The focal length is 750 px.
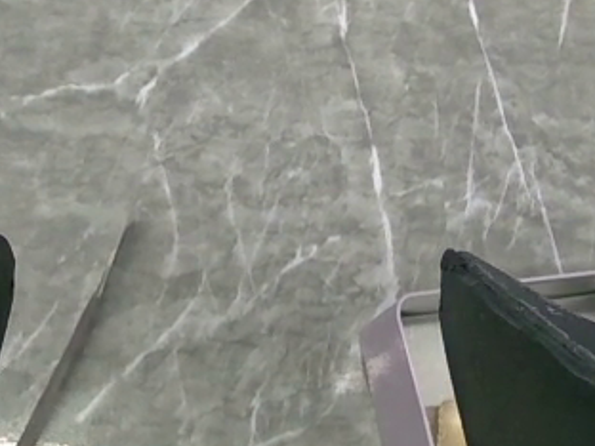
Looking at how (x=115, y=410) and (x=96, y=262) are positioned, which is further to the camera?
(x=96, y=262)

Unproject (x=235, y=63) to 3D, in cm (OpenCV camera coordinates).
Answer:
(-3.8, -9.7, 45.0)

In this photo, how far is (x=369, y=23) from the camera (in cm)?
49.2

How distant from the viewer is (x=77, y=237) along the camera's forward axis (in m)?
0.382

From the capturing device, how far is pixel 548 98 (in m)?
0.510

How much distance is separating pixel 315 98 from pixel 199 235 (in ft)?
0.390

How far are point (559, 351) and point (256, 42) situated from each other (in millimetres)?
391

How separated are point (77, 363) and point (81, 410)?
0.023 m

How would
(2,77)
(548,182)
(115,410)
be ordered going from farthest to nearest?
(548,182)
(2,77)
(115,410)

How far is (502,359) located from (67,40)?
0.373 meters

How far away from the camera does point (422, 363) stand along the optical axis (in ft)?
1.331

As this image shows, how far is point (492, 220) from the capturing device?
0.459 metres

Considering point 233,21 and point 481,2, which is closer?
point 233,21

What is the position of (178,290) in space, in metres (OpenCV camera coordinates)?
(-0.062, 0.035, 0.387)

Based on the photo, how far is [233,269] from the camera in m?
0.400

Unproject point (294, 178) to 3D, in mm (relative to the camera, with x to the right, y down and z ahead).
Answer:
(-2, -26, 432)

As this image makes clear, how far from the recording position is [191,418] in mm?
365

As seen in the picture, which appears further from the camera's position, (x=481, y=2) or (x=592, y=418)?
(x=481, y=2)

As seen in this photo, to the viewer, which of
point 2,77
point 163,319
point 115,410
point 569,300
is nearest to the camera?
point 115,410

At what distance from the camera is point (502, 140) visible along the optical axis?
0.485 meters

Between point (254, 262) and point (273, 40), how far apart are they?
0.149 meters

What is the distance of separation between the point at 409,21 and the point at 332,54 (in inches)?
2.60

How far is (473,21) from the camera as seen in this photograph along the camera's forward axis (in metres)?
0.519
